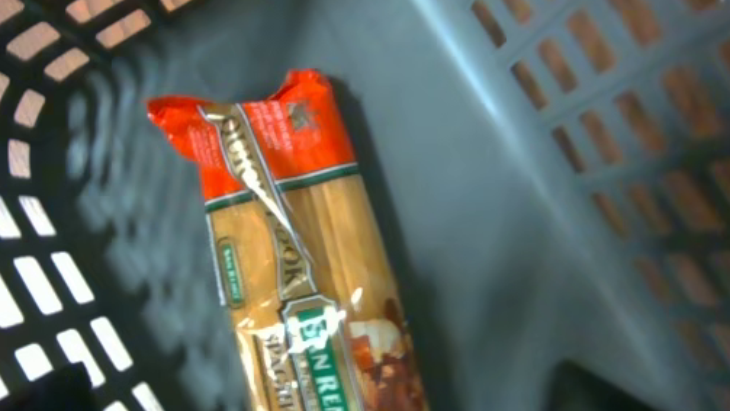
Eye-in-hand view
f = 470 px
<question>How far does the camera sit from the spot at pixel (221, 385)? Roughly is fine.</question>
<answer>24 cm</answer>
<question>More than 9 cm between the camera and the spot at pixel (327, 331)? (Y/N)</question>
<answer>Y</answer>
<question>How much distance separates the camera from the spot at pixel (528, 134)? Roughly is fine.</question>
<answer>24 cm</answer>
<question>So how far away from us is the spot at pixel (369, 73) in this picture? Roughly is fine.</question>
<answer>24 cm</answer>
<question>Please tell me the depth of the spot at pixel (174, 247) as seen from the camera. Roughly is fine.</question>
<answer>24 cm</answer>
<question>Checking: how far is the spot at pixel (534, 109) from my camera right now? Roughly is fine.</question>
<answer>23 cm</answer>
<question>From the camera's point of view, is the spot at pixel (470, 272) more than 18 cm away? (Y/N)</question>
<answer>Y</answer>
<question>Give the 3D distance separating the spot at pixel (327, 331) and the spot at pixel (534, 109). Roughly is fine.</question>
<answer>14 cm</answer>
